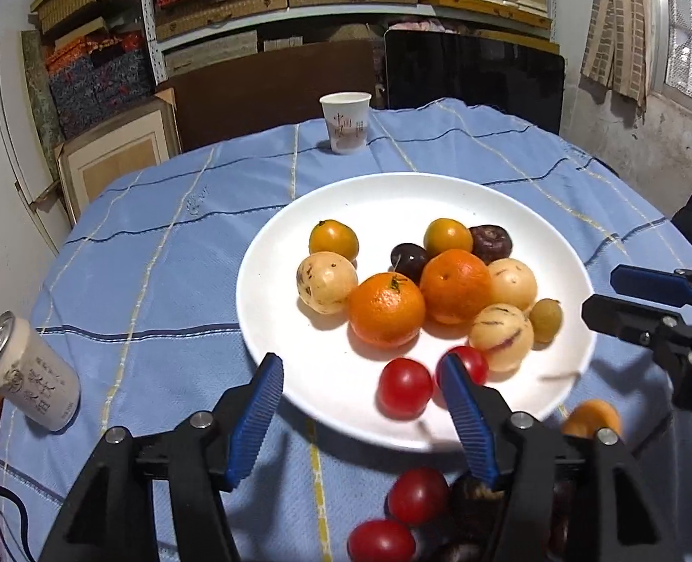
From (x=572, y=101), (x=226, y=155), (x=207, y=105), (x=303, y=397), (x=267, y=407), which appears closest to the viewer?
(x=267, y=407)

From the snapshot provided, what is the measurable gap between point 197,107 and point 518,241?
125.0 cm

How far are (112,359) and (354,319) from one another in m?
0.21

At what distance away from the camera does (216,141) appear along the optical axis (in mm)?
1100

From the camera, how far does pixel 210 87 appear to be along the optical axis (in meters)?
0.97

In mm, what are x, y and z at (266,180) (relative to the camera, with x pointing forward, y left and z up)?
(390, 106, 133)

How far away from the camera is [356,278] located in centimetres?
19.6

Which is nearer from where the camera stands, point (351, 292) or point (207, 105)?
point (351, 292)

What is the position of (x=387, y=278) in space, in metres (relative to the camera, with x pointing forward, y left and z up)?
(0.178, -0.024, 0.001)

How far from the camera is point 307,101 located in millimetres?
1097

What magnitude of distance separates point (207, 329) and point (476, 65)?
1.42 m

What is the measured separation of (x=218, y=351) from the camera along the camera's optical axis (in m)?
0.21

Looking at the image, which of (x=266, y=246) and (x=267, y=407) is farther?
(x=266, y=246)

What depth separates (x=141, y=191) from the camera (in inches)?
16.70

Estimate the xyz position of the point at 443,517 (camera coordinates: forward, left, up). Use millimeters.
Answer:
(120, -48, -122)

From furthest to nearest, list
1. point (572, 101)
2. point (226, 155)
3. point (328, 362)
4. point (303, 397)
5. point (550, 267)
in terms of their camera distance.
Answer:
point (572, 101) → point (226, 155) → point (550, 267) → point (328, 362) → point (303, 397)

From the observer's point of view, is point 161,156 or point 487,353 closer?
point 487,353

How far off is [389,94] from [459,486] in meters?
1.30

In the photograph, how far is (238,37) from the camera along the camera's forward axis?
0.91m

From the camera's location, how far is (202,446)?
0.07 meters

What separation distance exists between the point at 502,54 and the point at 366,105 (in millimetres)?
1183

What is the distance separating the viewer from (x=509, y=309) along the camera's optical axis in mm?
161

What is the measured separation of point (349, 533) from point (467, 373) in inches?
4.22
